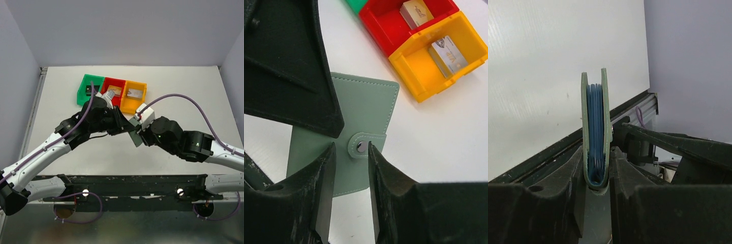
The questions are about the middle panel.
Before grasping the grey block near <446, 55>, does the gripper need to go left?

No.

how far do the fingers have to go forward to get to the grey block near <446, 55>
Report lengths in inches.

13.1

